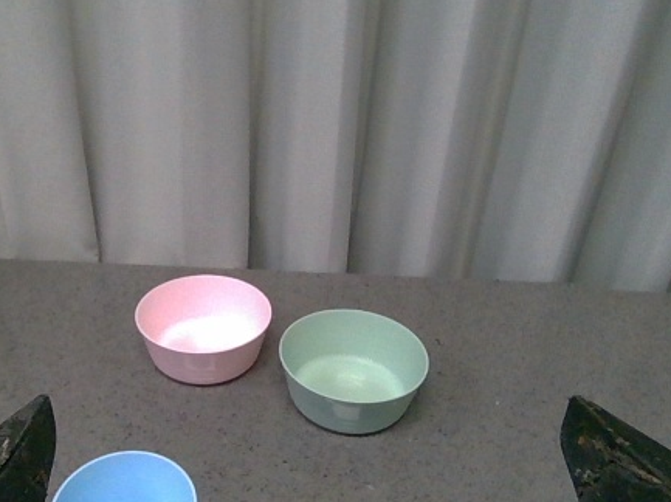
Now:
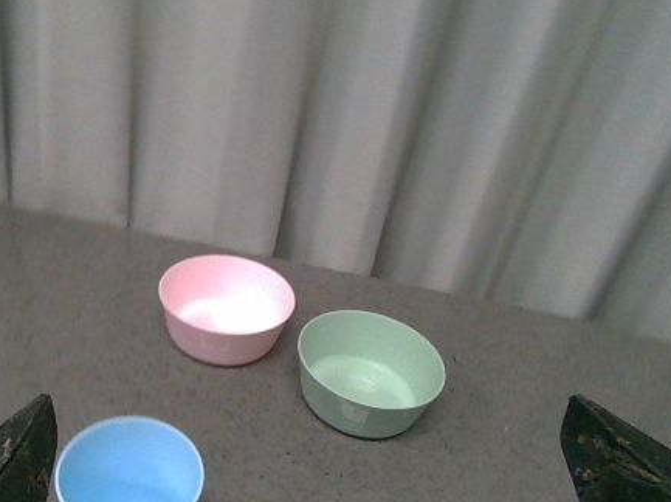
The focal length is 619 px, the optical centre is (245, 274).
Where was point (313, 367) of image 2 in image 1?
[298, 373]
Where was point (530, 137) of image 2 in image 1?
[478, 112]
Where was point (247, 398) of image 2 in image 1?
[238, 413]
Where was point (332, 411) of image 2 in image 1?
[323, 413]
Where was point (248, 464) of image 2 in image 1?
[247, 478]
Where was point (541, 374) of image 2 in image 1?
[525, 342]
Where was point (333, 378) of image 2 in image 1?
[320, 380]
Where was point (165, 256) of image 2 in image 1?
[140, 284]
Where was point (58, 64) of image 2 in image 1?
[4, 112]
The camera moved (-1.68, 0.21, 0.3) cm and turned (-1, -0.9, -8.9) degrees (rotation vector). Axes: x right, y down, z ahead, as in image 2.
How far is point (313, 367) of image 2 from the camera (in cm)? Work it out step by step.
Same point in image 1: (298, 373)
Lens distortion: small
Without the rotation = (298, 373) rotated by (1, 0.9, 8.9) degrees = (293, 370)
Parallax in x = 293 − 313 = -20 px
Pixels from centre = 293 − 245 = 48 px
Depth = (focal length × move right − pixels from centre × move ahead) ÷ parallax = (619 × (-1.68) − 48 × 0.3) ÷ (-20) = (-1039.92 − 14.4) ÷ (-20) = -1054.32 ÷ (-20) = 52.7 cm
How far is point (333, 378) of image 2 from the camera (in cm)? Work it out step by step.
Same point in image 1: (320, 380)
Lens distortion: small
Without the rotation = (320, 380) rotated by (1, 0.9, 8.9) degrees = (313, 380)
Parallax in x = 313 − 333 = -20 px
Pixels from centre = 313 − 245 = 68 px
Depth = (focal length × move right − pixels from centre × move ahead) ÷ parallax = (619 × (-1.68) − 68 × 0.3) ÷ (-20) = (-1039.92 − 20.4) ÷ (-20) = -1060.32 ÷ (-20) = 53.0 cm
